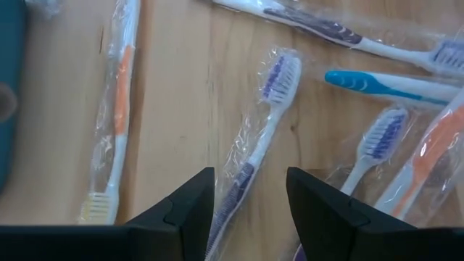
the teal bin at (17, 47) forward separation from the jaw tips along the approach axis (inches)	3.3
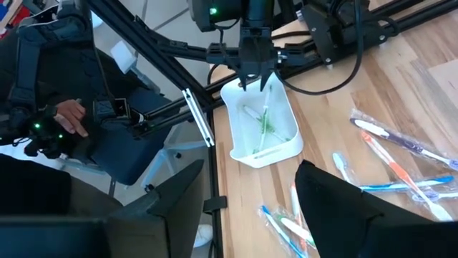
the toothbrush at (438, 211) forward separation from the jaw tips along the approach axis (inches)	6.9
